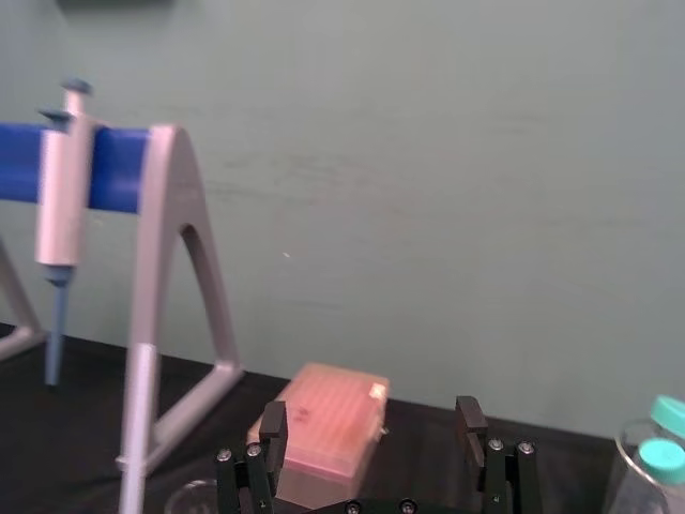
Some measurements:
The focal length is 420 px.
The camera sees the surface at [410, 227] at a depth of 26.7 inches.
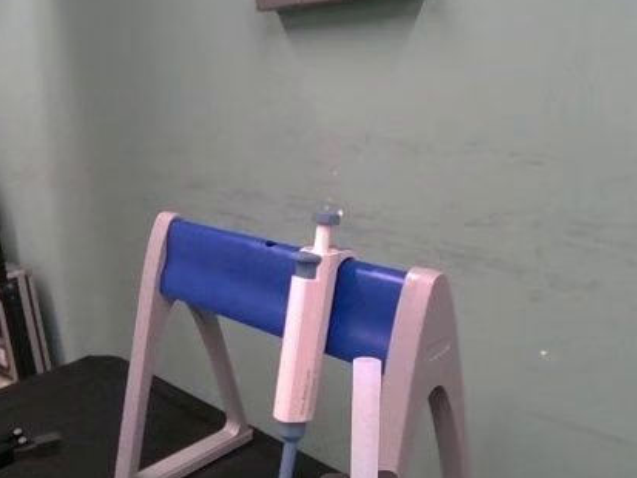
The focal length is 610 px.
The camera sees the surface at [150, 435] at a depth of 27.4 inches.
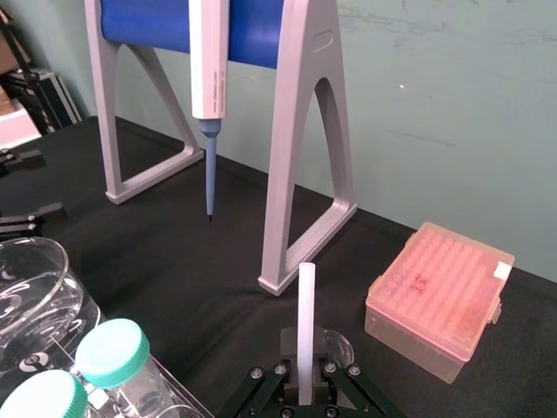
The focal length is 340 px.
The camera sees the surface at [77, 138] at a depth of 26.1 inches.
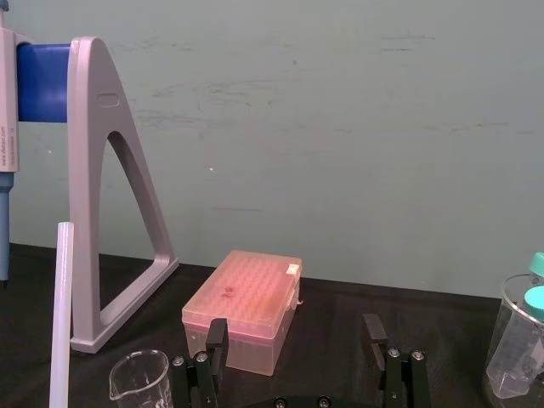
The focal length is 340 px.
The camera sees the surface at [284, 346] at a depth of 12.5 inches.
